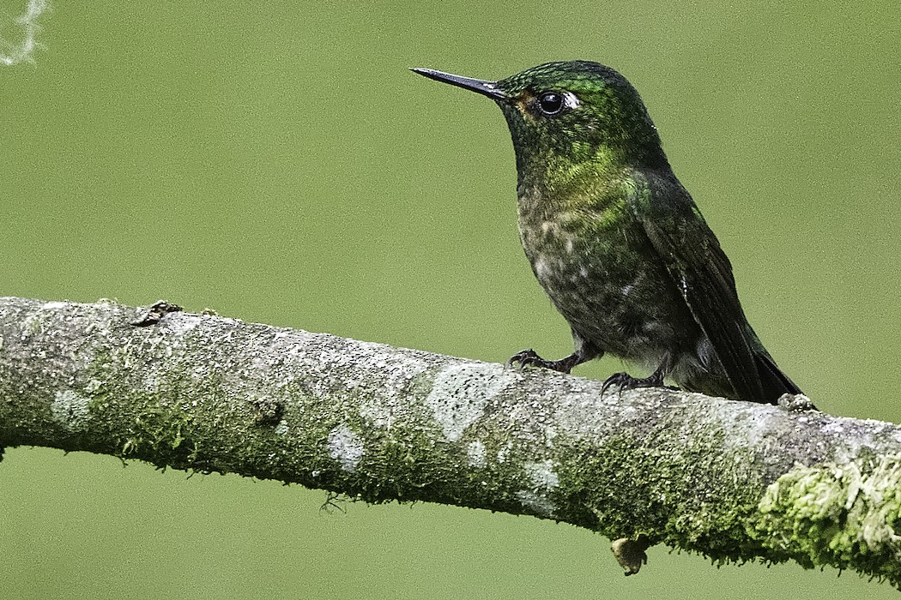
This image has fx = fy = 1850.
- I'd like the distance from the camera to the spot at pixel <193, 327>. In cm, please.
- about 19.7 cm
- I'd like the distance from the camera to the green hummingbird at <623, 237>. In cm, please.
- about 23.3 cm
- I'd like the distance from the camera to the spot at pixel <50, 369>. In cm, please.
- about 19.6 cm
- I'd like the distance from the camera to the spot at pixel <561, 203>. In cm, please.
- about 23.8 cm
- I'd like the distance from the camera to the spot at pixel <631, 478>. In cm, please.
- about 18.0 cm
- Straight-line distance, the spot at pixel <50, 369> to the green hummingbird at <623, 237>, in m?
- about 0.076 m
